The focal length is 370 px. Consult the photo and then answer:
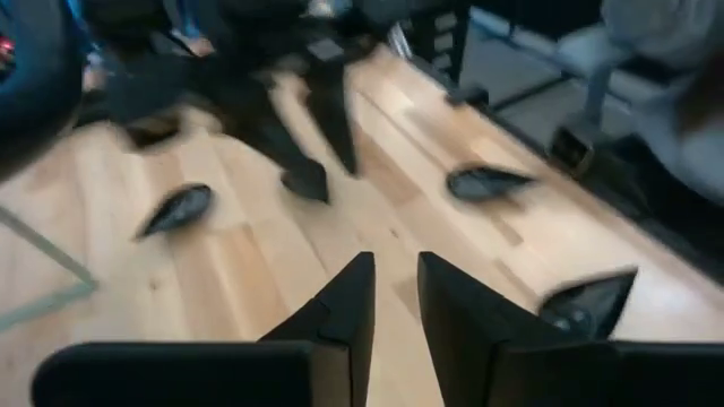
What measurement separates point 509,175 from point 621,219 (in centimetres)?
11.5

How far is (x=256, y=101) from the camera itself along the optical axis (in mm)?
200

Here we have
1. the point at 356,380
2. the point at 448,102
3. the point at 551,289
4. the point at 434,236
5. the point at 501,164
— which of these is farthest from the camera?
the point at 448,102

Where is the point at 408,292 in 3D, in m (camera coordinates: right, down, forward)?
(0.039, 0.075, 0.323)

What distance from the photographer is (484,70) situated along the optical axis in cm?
209.5

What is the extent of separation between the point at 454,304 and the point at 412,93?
484 mm

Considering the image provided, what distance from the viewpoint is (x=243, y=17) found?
0.197 metres

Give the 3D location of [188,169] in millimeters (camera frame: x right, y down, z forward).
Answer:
(-215, -47, 446)

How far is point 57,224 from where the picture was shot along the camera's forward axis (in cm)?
39.9

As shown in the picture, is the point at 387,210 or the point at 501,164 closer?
the point at 387,210

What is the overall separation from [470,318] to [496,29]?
2.748m

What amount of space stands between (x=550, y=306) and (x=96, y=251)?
0.435m

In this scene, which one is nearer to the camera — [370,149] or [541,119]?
[370,149]

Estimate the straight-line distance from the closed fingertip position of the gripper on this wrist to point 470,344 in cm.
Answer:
4.4

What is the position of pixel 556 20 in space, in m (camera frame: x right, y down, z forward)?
(1.095, -1.066, 2.074)

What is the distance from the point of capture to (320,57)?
0.215 metres

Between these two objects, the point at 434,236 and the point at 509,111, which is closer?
the point at 434,236

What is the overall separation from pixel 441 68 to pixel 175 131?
0.677 metres

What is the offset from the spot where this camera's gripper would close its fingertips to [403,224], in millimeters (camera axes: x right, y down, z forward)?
(29, -2, 263)

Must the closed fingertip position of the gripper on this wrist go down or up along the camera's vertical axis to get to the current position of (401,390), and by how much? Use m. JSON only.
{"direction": "down", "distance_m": 0.118}

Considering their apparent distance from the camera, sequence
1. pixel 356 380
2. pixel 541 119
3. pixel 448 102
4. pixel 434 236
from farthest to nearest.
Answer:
pixel 541 119 → pixel 448 102 → pixel 434 236 → pixel 356 380

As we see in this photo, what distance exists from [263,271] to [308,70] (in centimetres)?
19.9

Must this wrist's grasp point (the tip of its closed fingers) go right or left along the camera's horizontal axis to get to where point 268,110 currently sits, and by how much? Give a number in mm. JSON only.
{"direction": "left", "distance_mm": 64}

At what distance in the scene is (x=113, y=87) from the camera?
17.1cm

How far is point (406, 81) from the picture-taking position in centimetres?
54.0

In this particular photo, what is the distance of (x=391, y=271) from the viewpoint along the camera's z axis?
1.106 ft

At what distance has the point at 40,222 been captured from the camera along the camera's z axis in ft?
1.321
